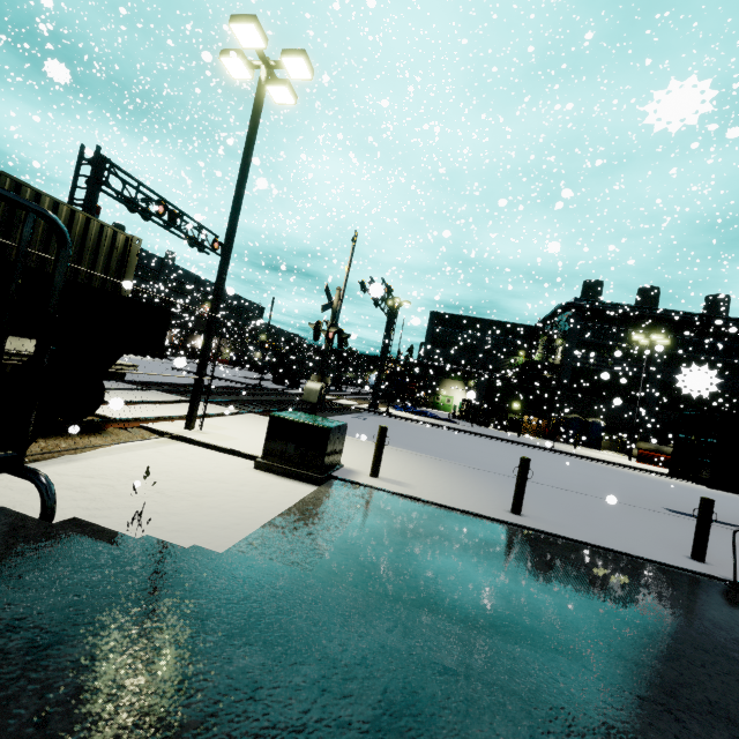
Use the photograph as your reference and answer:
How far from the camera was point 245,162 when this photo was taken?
9.57m

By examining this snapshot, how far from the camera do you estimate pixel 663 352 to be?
36.6 metres

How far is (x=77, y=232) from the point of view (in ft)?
22.0

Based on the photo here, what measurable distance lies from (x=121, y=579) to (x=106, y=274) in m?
8.20

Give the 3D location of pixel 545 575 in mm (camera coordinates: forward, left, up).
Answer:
(5074, -2418, -2830)

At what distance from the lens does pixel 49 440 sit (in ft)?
21.6

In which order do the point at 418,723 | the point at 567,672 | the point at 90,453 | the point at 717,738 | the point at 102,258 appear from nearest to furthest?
the point at 418,723 → the point at 717,738 → the point at 567,672 → the point at 90,453 → the point at 102,258

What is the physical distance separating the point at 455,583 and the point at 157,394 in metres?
13.8

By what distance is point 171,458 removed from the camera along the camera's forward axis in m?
7.23

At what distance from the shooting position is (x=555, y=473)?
16109 millimetres

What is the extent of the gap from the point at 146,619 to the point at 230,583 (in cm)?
69

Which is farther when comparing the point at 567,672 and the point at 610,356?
the point at 610,356

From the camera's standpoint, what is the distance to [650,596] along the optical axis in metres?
5.08

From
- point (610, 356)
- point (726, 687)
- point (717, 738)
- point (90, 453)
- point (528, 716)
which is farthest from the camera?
point (610, 356)

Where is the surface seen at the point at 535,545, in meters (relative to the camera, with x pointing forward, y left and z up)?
(6.16, -2.76, -2.94)

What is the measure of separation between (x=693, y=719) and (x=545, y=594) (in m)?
2.79

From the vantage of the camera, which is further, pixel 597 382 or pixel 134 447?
pixel 597 382

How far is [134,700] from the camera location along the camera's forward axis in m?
0.66

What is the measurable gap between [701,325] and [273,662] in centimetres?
4647

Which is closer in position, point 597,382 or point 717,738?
point 717,738

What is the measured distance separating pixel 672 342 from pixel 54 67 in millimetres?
47048

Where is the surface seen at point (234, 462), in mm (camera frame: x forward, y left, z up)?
(7844, 2856, -1973)

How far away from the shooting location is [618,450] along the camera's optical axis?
3694 cm
